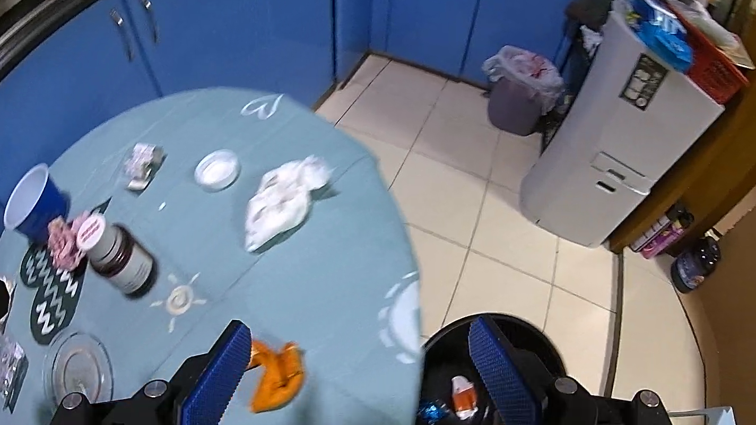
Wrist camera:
Please say which way the white cap at (96, 238) must be moved horizontally for it to be centred in this photo.
A) right
B) left
A) right
In the picture, would the white tissue wad be moved right or left to get to the brown bottle?
A) left
B) right
A) left
